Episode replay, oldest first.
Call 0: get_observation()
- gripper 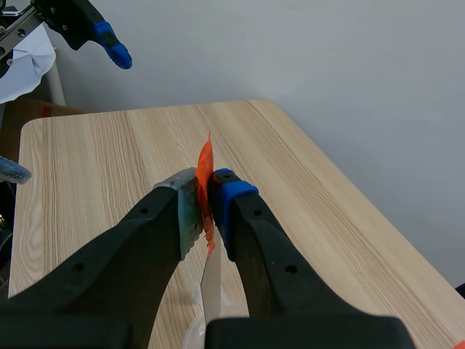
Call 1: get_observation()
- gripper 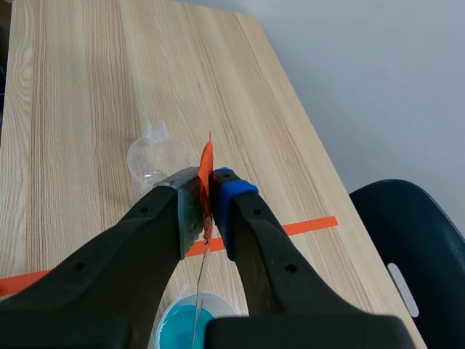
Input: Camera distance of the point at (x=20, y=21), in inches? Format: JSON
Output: {"value_in": 21.2}
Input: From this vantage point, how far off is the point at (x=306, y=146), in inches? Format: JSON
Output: {"value_in": 25.1}
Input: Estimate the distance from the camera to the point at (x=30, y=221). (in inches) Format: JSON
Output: {"value_in": 14.7}
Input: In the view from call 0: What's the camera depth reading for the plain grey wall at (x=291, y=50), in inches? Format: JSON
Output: {"value_in": 27.9}
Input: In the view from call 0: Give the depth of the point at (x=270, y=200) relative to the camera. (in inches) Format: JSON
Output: {"value_in": 20.7}
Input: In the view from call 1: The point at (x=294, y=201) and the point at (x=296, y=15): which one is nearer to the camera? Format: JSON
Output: {"value": "point at (x=294, y=201)"}
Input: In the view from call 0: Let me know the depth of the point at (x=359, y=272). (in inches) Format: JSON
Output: {"value_in": 17.6}
